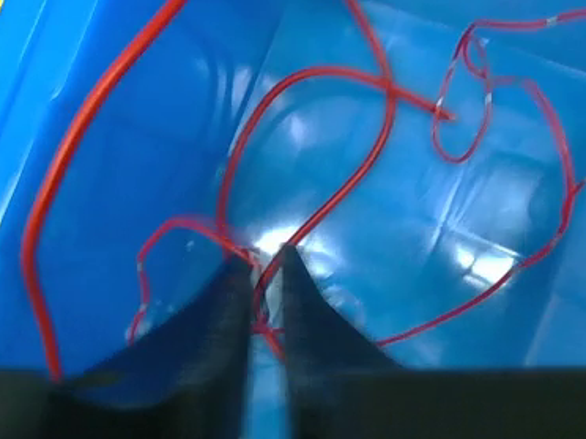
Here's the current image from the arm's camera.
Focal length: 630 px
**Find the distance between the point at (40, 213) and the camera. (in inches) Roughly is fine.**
approx. 5 in

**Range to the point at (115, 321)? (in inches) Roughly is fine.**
approx. 8 in

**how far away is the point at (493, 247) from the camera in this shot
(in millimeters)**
approx. 216 mm

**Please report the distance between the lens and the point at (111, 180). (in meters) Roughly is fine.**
approx. 0.17 m

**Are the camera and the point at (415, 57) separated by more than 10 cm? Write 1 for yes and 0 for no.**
1

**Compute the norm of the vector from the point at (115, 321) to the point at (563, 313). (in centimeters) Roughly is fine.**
approx. 14 cm

